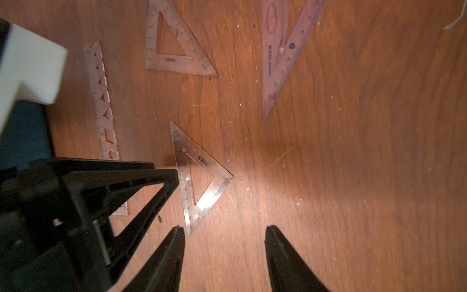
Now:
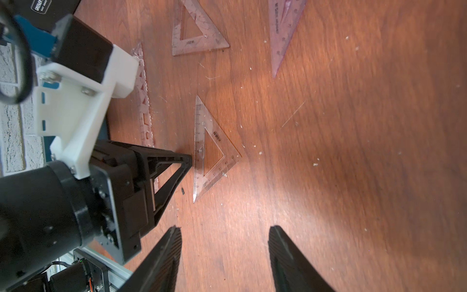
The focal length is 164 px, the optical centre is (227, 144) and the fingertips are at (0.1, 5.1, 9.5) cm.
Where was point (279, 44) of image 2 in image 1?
[271, 88]
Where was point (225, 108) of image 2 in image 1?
[211, 140]
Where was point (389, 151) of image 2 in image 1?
[357, 199]
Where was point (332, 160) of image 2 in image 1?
[313, 201]
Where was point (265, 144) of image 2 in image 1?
[253, 180]
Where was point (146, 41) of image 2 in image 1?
[107, 41]
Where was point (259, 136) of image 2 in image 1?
[247, 173]
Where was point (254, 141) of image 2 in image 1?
[241, 177]
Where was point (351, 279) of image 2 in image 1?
out of view
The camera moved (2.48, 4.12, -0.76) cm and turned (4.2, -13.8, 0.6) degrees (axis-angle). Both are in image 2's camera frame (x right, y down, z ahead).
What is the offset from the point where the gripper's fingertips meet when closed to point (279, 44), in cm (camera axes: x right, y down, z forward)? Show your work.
Same point in image 1: (271, 88)
Lens distortion: small
With the camera's turn undone = (271, 88) rotated by (-4.2, 13.8, -0.6) degrees = (315, 96)
Parallax in y = 96 − 44 = 52 px
Pixels from centre = 96 − 144 = -48 px
Depth = (focal length × move down − pixels from centre × move ahead) ÷ parallax = (164 × 4.12 − (-48) × (-0.76)) ÷ 52 = (675.68 − 36.48) ÷ 52 = 639.2 ÷ 52 = 12.3 cm
Right of the camera ≈ 3.9 cm
Down from the camera ≈ -7.0 cm
From the fingertips = (right, down, depth) − fingertips = (3.9, -7.0, 12.3) − (0.1, 5.1, 9.5) = (3.8, -12.1, 2.8) cm
Is that point where the fingertips would close? no
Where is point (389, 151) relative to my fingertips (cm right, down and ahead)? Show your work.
Same point in image 1: (357, 199)
Lens distortion: small
With the camera's turn undone = (357, 199) rotated by (-4.2, 13.8, -0.6) degrees = (446, 229)
Parallax in y = 229 − 151 = 78 px
Pixels from centre = 229 − 144 = 85 px
Depth = (focal length × move down − pixels from centre × move ahead) ÷ parallax = (164 × 4.12 − 85 × (-0.76)) ÷ 78 = (675.68 − (-64.6)) ÷ 78 = 740.28 ÷ 78 = 9.5 cm
Right of the camera = (x − centre x) × depth ÷ focal length = (389 − 227) × 9.5 ÷ 164 = 9.4 cm
Down from the camera = (y − centre y) × depth ÷ focal length = (151 − 144) × 9.5 ÷ 164 = 0.4 cm
From the fingertips = (right, down, depth) − fingertips = (9.4, 0.4, 9.5) − (0.1, 5.1, 9.5) = (9.3, -4.7, 0.0) cm
Is that point where the fingertips would close? no
